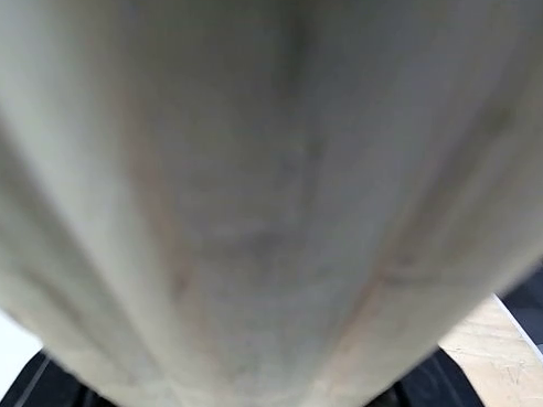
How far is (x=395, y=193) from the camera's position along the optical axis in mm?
37

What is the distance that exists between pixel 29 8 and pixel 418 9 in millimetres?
33

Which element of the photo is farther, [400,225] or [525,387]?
[525,387]

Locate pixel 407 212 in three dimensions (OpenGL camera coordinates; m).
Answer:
(0.015, -0.001, -0.039)

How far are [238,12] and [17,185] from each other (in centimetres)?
3.0

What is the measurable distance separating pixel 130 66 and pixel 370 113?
22 millimetres

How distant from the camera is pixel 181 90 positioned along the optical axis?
32 mm

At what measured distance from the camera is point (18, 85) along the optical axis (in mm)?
32

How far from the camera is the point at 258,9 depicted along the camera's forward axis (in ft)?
0.096

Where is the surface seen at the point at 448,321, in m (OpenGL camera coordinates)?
(0.027, -0.018, -0.052)

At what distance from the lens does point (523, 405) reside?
18.9cm

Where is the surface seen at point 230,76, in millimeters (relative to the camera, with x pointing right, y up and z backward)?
(-4, 11, -31)

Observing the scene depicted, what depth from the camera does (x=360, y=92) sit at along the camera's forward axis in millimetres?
32

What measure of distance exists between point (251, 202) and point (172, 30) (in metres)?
0.017

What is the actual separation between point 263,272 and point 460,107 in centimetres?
2.7

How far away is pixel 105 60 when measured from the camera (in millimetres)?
31

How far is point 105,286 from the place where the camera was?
4.2cm

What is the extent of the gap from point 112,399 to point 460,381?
2.40 inches

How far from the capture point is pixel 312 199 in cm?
3.6

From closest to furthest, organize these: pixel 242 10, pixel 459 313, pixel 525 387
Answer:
pixel 242 10
pixel 459 313
pixel 525 387

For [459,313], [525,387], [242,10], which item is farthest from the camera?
[525,387]

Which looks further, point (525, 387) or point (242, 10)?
point (525, 387)

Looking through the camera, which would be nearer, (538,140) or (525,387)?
(538,140)
